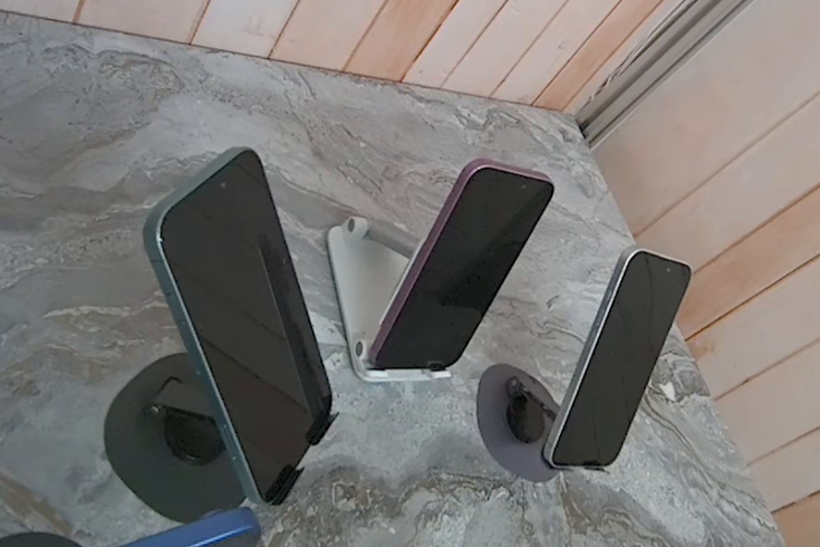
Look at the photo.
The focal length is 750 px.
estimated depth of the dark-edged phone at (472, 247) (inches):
18.0
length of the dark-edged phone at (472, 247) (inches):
5.8
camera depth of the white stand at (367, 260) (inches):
20.8
